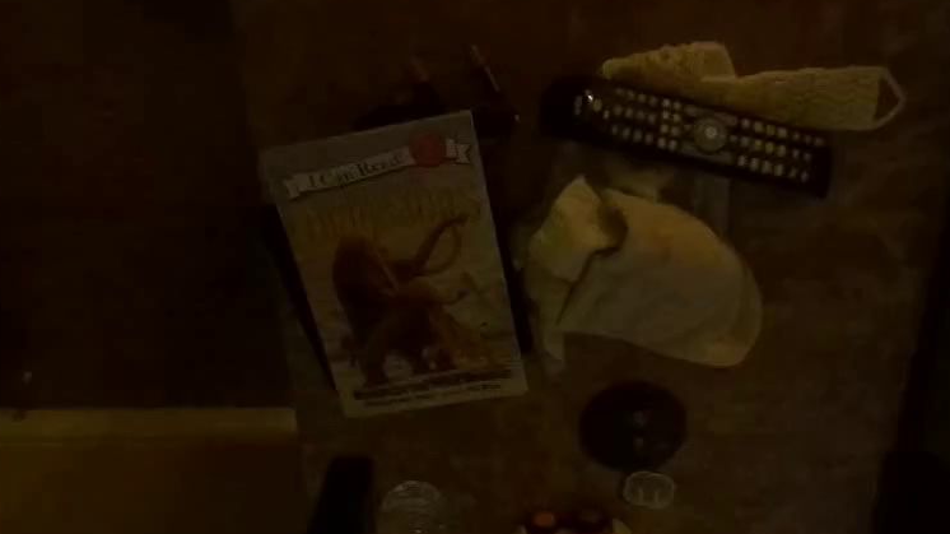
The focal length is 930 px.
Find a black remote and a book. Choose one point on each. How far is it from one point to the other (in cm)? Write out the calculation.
Black remote: at (599, 112), depth ≈ 64.5 cm
Book: at (378, 191), depth ≈ 66.8 cm
Gap across the image ≈ 16.2 cm
Depth gap = 66.8 − 64.5 = 2.3 cm
Straight-line distance = √(gap across the image² + depth gap²) = √(16.2² + 2.3²) = 16.4 cm
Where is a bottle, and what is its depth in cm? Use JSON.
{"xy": [413, 529], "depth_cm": 83.0}
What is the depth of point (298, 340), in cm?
79.8
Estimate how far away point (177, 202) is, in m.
1.319
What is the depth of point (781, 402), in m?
0.806
